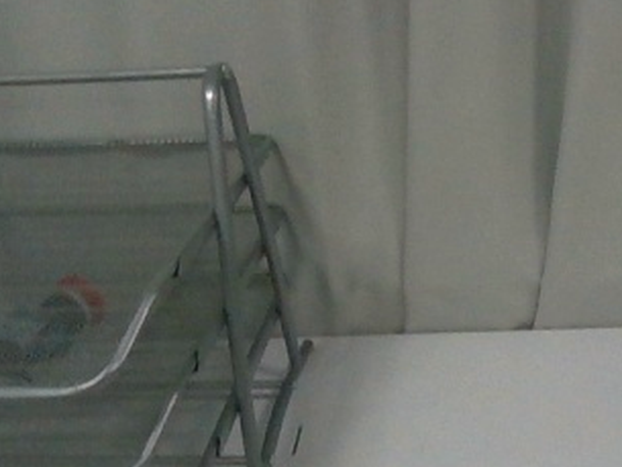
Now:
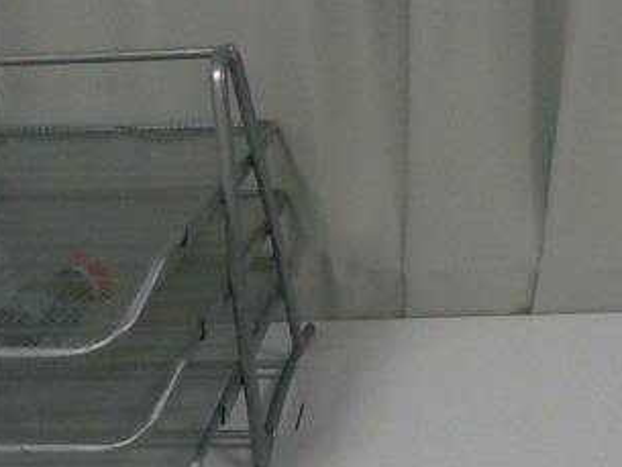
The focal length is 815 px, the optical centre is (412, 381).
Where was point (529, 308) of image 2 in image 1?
[531, 323]
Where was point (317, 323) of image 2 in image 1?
[314, 339]
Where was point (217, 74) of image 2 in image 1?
[209, 94]
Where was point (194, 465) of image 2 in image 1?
out of view
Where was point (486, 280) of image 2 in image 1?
[487, 295]
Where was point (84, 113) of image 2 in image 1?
[75, 127]
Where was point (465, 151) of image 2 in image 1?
[467, 166]
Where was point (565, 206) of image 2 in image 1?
[569, 222]
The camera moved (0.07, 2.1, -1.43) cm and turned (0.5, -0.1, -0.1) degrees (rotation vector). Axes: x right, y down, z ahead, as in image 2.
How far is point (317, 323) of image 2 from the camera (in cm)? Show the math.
In image 1: (314, 339)
Lens distortion: small
Corrected for the turn = (314, 339) rotated by (-0.5, 0.1, 0.1) degrees = (316, 346)
Parallax in y = 346 - 323 = 23 px
Pixels from centre = 346 - 381 = -35 px
Depth = (focal length × move down - pixels from centre × move ahead) / parallax = (815 × 2.1 - (-35) × (-1.43)) / 23 = (1711.5 - 50.05) / 23 = 1661.45 / 23 = 72.2 cm
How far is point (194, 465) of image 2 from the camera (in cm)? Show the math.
In image 1: out of view, so can't triangulate
Depth by eye ≈ 44.4 cm
